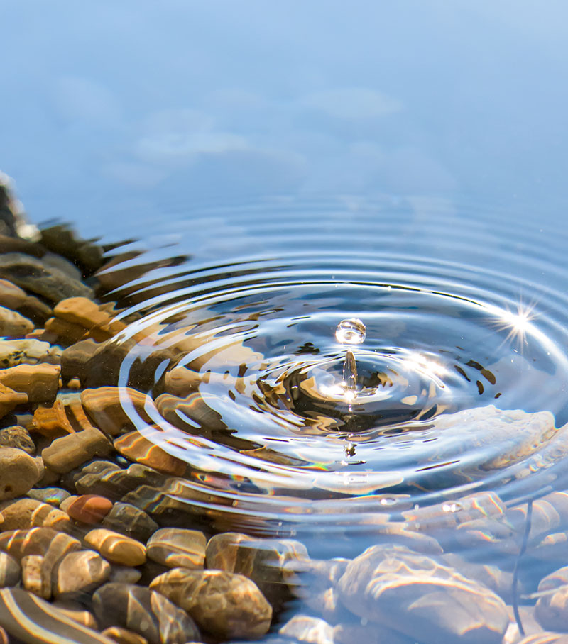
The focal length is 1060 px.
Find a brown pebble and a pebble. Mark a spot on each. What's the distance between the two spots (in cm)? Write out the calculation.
Brown pebble: pixel (116, 547), depth ≈ 21.9 cm
Pebble: pixel (218, 601), depth ≈ 20.4 cm
Difference in the image plane ≈ 2.3 cm
Depth difference = 21.9 − 20.4 = 1.5 cm
Distance = √(difference in the image plane² + depth difference²) = √(2.3² + 1.5²) = 2.7 cm
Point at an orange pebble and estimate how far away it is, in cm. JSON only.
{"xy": [89, 508], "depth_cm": 23.0}
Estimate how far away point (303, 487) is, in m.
0.23
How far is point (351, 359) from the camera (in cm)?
27.9
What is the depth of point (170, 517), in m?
0.23
